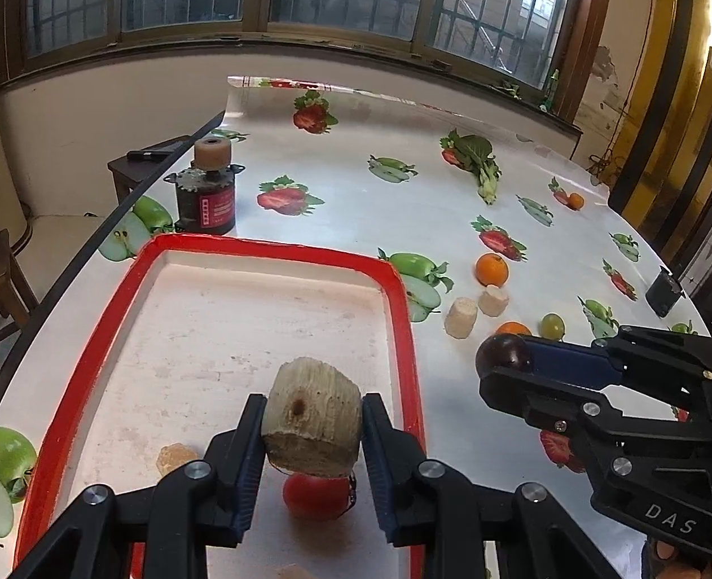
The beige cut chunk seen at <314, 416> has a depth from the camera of 4in.
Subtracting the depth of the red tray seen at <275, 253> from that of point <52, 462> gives -6in.
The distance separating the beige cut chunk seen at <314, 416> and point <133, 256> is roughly 10in.
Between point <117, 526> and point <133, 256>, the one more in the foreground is point <117, 526>.
